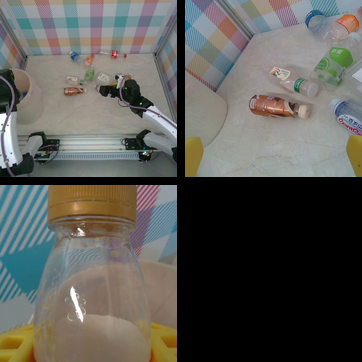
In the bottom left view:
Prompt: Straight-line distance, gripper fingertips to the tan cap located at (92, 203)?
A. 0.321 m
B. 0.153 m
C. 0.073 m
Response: C

